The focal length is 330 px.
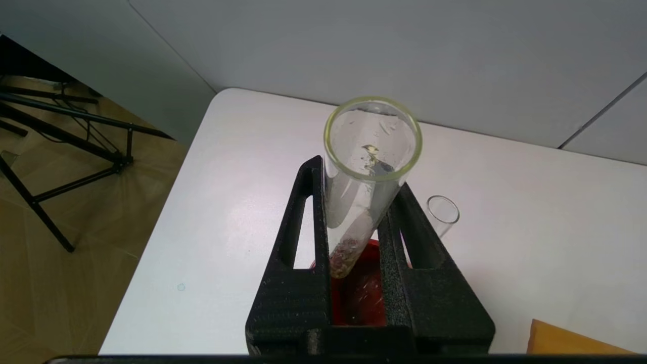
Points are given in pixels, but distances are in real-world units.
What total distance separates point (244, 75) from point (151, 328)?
0.979 ft

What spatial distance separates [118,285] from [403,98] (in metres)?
1.381

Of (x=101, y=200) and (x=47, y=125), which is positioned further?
(x=101, y=200)

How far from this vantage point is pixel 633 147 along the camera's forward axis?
27.0 centimetres

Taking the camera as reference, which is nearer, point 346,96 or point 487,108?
point 487,108

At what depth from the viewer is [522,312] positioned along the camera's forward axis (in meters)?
0.278

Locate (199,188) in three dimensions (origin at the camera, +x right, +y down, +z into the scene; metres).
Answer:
(-0.143, 0.011, 0.387)

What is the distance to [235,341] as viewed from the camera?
323 millimetres

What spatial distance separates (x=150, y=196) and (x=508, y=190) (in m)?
1.393

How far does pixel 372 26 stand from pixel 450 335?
219 mm

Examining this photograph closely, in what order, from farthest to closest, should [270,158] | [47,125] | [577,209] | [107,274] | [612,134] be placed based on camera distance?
[107,274]
[47,125]
[270,158]
[577,209]
[612,134]

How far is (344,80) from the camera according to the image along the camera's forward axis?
0.318 m

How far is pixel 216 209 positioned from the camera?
1.226 feet

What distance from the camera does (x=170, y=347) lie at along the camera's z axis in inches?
13.23

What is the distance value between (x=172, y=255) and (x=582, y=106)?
41.2 centimetres

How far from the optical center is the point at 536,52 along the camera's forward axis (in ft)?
0.682

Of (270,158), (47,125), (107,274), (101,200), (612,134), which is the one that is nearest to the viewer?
(612,134)

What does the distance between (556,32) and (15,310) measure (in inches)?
75.13

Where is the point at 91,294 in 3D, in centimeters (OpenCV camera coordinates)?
(-90.6, 45.5, 127.9)

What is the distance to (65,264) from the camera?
1352 mm

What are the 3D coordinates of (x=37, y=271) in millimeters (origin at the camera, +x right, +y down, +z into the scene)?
(-1205, 392, 1373)

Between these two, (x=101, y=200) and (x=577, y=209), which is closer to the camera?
(x=577, y=209)

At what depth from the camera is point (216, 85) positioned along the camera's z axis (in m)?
0.436
